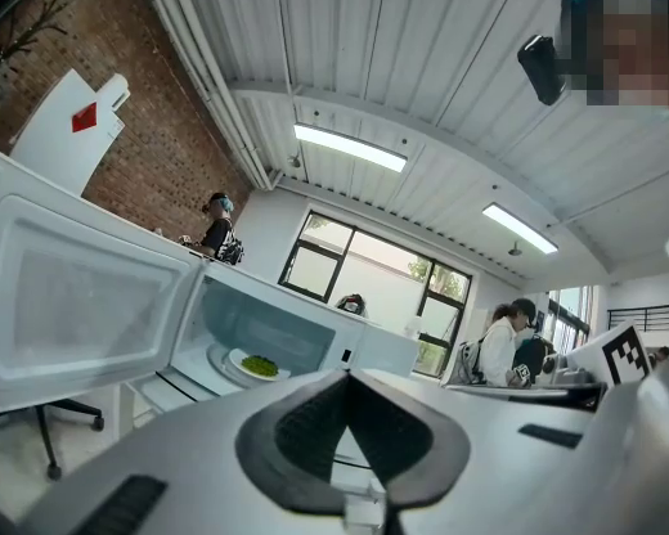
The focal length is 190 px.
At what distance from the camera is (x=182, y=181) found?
1728 millimetres

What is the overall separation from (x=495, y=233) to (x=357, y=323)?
3.00 metres

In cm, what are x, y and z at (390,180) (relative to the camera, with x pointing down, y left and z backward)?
(-111.3, -70.1, -229.8)

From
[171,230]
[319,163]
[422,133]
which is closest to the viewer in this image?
[422,133]

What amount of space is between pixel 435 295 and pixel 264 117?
356.0 cm

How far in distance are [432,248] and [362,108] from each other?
2359mm

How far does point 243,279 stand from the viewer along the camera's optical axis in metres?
0.30

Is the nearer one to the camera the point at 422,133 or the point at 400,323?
the point at 422,133

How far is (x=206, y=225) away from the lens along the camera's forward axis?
2324 mm

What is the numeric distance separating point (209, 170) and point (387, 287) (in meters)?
3.00

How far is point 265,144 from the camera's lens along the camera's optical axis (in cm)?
242.8

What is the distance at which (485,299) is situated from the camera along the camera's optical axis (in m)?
2.79

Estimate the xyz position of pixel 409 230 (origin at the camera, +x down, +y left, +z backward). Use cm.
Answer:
(-58.6, -118.0, -290.1)

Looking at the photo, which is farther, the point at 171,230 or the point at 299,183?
the point at 299,183

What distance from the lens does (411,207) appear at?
261.4 centimetres

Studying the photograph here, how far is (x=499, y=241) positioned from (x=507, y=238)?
0.14 metres

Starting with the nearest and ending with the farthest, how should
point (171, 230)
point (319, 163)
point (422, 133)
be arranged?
point (422, 133), point (171, 230), point (319, 163)

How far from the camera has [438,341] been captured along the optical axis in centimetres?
285.5

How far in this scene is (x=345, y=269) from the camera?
10.056 ft

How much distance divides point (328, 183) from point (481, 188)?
6.825ft

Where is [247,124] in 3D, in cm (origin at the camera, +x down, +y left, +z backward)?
(-185.7, 113.6, -209.2)

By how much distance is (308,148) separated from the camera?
2.27 m

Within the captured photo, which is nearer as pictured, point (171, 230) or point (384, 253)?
point (171, 230)
